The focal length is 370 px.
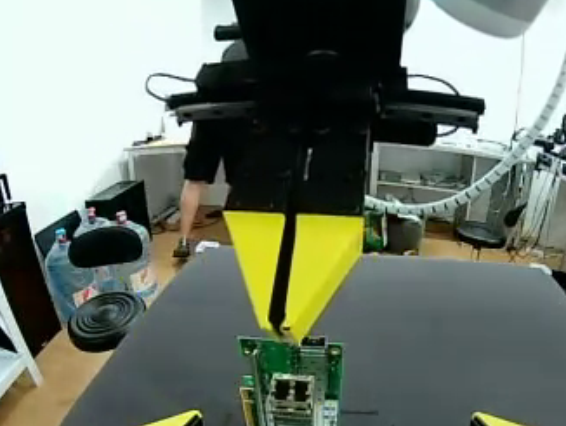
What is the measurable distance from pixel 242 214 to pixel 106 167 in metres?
2.81

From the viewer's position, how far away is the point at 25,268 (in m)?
1.48

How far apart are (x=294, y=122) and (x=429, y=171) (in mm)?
2795

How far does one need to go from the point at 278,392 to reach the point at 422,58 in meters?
2.94

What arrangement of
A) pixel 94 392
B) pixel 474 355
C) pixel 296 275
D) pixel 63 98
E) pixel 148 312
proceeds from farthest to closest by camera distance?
pixel 63 98 → pixel 148 312 → pixel 474 355 → pixel 94 392 → pixel 296 275

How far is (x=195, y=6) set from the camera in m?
2.88

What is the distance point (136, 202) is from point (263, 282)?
2599mm

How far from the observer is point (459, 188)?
247.0 cm

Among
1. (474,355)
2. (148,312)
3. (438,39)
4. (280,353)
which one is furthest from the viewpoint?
(438,39)

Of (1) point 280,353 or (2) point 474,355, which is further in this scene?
(2) point 474,355

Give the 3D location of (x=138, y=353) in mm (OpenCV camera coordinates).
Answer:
(-189, 167, 412)

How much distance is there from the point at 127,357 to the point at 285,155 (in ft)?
1.27

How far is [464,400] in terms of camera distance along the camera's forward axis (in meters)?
0.31

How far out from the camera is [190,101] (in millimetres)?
167

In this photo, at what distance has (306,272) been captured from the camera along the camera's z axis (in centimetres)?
10.9

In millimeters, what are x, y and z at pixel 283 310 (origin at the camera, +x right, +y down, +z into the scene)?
(0, 30, 112)

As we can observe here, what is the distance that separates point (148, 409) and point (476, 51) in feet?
10.06

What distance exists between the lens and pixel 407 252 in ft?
7.46

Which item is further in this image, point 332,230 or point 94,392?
point 94,392

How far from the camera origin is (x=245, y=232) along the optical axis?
4.73 inches

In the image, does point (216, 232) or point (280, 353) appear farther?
point (216, 232)

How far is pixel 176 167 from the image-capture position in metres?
3.42

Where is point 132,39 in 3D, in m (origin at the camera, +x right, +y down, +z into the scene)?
(-1.249, -1.462, 2.586)
